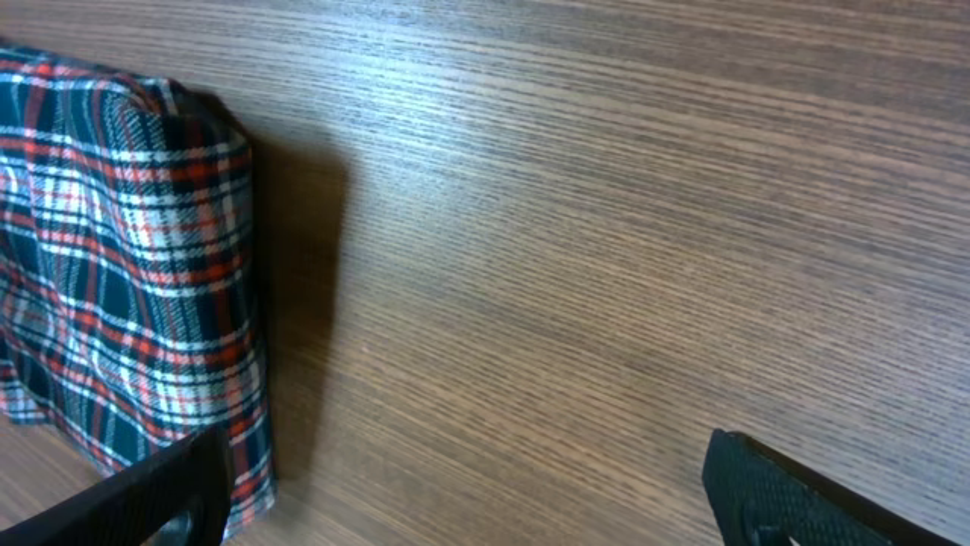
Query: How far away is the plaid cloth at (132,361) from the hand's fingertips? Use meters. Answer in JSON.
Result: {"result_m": 0.186}
